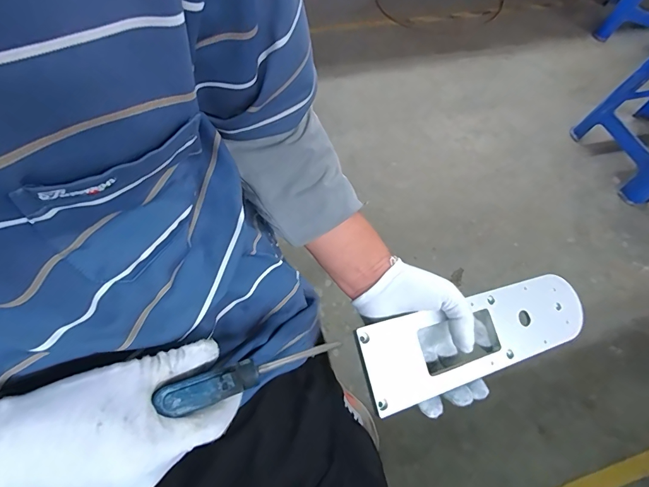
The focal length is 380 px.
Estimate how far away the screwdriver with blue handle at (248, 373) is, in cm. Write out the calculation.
Edge pixels: (154, 407), (340, 342)
Real size ~ 14.0 cm
Size in pixels = sqrt((340 - 154)**2 + (407 - 342)**2) = 197 px
Depth = focal length * real size / size in pixels = 380 * 14.0 / 197 = 27.0 cm
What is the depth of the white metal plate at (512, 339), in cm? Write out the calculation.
Edge pixels: (364, 375), (583, 312)
Real size ~ 24.1 cm
Size in pixels = sqrt((583 - 364)**2 + (375 - 312)**2) = 228 px
Depth = focal length * real size / size in pixels = 380 * 24.1 / 228 = 40.2 cm
